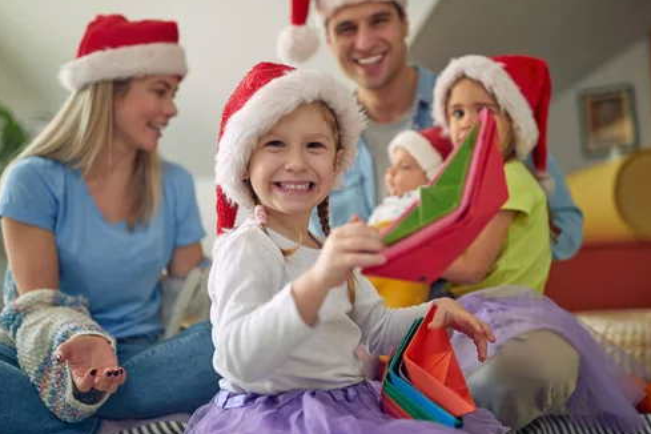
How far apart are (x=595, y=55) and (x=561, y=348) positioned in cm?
376

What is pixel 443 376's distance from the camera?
1.06m

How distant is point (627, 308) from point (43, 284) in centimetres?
240

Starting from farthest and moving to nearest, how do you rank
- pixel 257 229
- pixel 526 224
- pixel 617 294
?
pixel 617 294
pixel 526 224
pixel 257 229

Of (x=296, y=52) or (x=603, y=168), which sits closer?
(x=296, y=52)

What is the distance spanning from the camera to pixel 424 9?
3.24 metres

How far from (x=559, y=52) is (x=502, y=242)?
3.11 m

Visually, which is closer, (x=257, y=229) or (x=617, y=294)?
(x=257, y=229)

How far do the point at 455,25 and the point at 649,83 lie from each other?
2.22 meters

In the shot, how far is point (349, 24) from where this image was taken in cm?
225

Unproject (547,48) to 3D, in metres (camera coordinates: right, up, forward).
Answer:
(1.31, 0.99, 4.21)

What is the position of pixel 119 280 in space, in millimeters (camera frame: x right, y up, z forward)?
(-519, -159, 1818)

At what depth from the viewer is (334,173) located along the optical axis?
1.20 m

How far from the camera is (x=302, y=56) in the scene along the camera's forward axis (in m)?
2.29

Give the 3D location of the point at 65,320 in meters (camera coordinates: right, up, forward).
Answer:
(-0.55, -0.22, 1.54)

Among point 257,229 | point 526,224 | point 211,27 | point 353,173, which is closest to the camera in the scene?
point 257,229

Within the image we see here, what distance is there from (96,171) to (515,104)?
42.4 inches

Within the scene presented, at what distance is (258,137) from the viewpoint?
1.11m

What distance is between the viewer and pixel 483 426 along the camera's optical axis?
1.08m

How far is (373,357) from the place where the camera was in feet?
4.12

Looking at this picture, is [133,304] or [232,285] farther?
[133,304]

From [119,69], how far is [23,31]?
7.99 feet

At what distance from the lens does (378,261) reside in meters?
0.88
